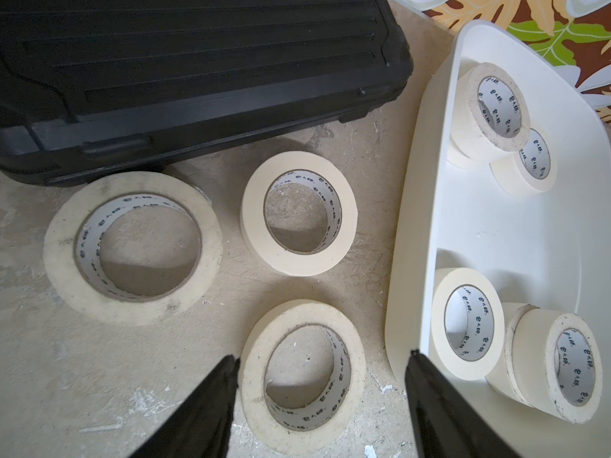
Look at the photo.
1. In comparison to the white label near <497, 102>, how is the black case near <105, 86> placed relative to the camera: farther or closer?
[A] closer
[B] farther
[A] closer
2. The white label is fixed in place; which horizontal direction should the black case near <105, 86> be shifted to reach it?
[A] left
[B] right
[B] right
